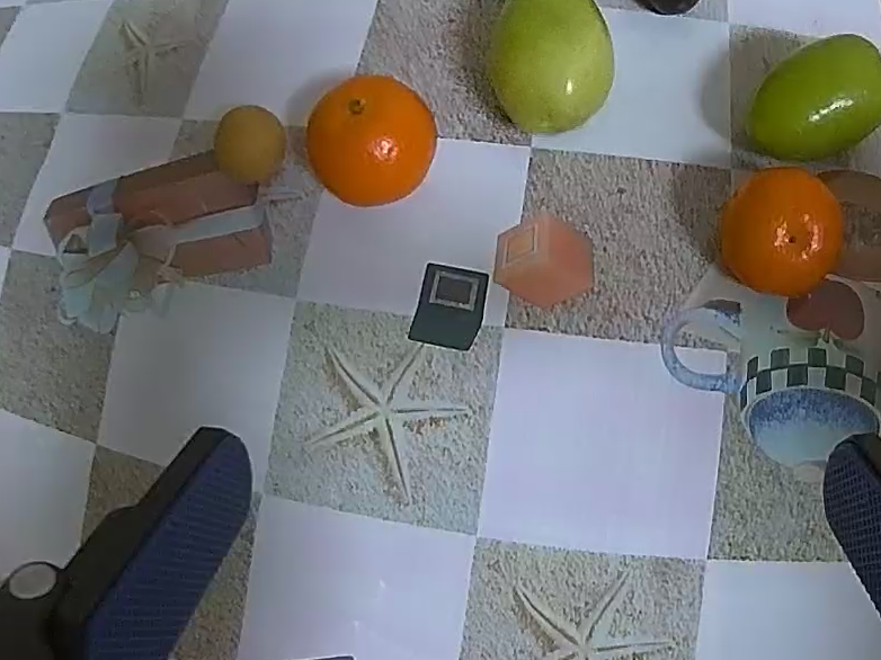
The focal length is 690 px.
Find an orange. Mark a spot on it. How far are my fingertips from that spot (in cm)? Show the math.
Where the fingertips would meet: at (530, 411), depth: about 13.1 cm
Orange: at (372, 132), depth: about 19.5 cm
Forward = object depth - fingertip depth = 19.5 - 13.1 = 6.4 cm
Right of the fingertips: about -4.6 cm
Down from the fingertips: about -6.3 cm
Distance = sqrt(forward^2 + right^2 + down^2) = sqrt(6.4^2 + (-4.6)^2 + (-6.3)^2) = 10.1 cm
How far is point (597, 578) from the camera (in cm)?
17.8
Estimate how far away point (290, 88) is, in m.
0.24
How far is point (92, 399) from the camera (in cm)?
19.9
